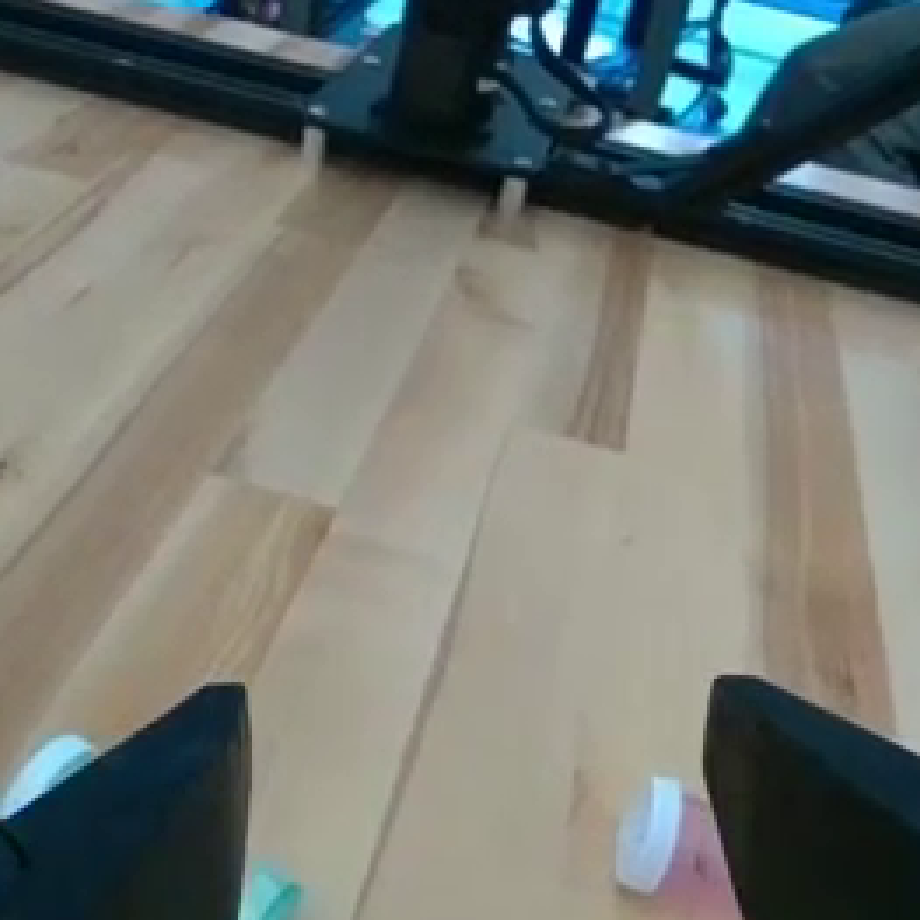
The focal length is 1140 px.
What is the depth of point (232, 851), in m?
0.094
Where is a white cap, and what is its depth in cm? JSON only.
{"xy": [648, 837], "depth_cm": 25.7}
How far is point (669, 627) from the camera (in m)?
0.345
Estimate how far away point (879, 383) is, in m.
0.497
